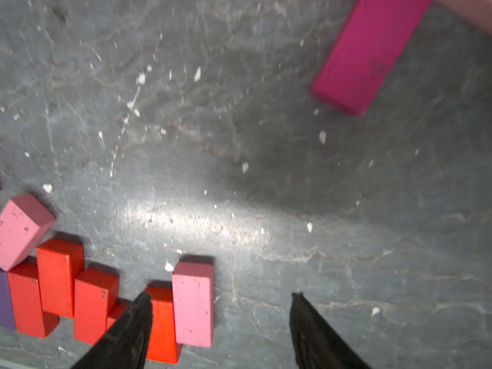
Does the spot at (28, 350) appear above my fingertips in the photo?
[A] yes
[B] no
[B] no

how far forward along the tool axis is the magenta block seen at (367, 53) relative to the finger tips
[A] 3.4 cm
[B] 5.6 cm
[B] 5.6 cm

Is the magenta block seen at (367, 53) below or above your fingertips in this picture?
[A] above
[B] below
[A] above

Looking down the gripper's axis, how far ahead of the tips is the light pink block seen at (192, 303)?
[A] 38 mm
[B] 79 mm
[A] 38 mm

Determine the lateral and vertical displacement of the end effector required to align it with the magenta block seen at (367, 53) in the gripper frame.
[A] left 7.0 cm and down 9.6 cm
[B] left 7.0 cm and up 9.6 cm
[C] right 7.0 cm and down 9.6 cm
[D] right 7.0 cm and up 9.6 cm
[D] right 7.0 cm and up 9.6 cm

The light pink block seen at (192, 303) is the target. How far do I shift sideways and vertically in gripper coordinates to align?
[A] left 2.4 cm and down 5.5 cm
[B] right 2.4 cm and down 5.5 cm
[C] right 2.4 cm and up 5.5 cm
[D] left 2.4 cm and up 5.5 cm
[A] left 2.4 cm and down 5.5 cm

